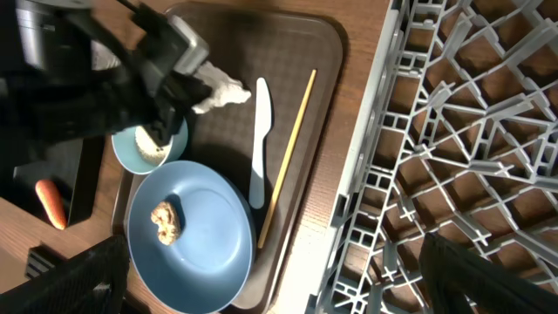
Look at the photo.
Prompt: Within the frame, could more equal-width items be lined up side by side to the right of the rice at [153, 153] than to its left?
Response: yes

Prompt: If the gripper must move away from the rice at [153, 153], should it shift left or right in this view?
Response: right

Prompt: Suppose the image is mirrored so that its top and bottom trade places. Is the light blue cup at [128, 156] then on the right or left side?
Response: left

